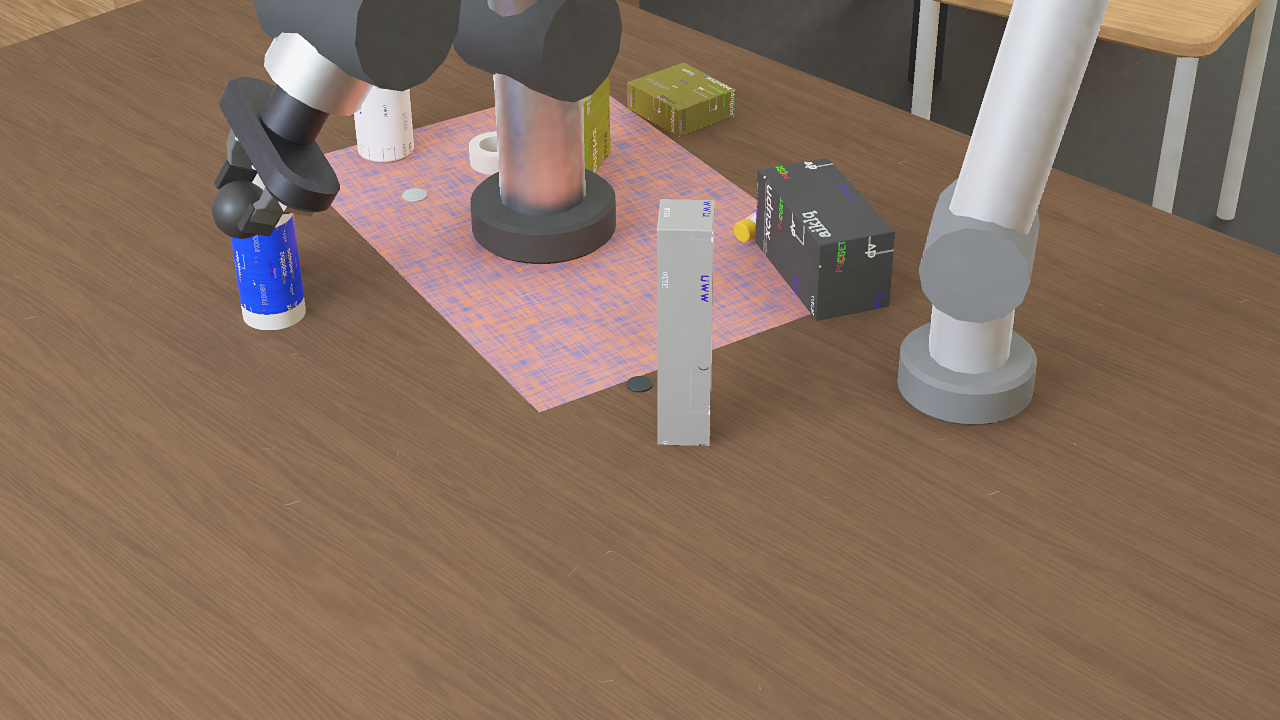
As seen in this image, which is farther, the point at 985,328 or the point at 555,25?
the point at 555,25

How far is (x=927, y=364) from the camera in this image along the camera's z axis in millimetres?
1396

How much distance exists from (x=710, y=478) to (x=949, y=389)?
0.19 meters

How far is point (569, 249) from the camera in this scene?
1.58m

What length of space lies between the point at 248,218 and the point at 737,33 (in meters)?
2.37

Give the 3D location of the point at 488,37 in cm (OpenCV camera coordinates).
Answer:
(-12.3, -26.2, 150.2)

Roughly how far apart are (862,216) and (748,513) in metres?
0.32

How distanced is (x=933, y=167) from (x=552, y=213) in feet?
1.25

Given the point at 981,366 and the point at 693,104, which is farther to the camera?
the point at 693,104

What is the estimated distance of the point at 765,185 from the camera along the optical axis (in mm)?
1564

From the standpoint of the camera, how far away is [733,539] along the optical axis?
50.47 inches

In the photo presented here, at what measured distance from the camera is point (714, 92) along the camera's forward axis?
70.73 inches

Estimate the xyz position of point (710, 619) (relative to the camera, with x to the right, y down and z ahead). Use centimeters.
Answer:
(4.6, 17.0, 121.4)

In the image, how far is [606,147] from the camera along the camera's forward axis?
1741 millimetres

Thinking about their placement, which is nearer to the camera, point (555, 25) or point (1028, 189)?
point (1028, 189)

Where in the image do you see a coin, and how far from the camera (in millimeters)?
(639, 384), 1435 millimeters

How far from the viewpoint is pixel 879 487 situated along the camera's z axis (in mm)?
1329

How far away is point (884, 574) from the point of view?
125.0 cm
